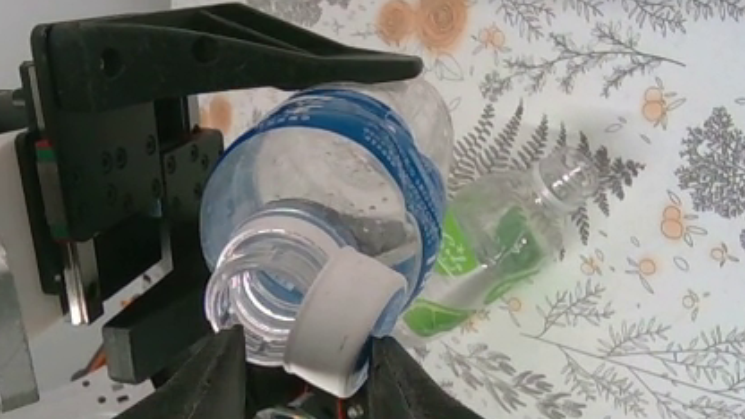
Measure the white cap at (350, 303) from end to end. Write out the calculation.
Real size ≈ 2.9 cm
Edge pixels: (313, 383), (371, 258)
Size in pixels = √((371 − 313)² + (383 − 258)²) = 138 px
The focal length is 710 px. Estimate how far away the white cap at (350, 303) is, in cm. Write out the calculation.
Depth = focal length × real size ÷ size in pixels = 710 × 2.9 ÷ 138 = 14.9 cm
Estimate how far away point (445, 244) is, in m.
0.395
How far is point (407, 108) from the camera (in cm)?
23.2
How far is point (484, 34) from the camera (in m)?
0.424
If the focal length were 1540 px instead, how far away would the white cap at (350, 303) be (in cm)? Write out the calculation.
Depth = focal length × real size ÷ size in pixels = 1540 × 2.9 ÷ 138 = 32.4 cm
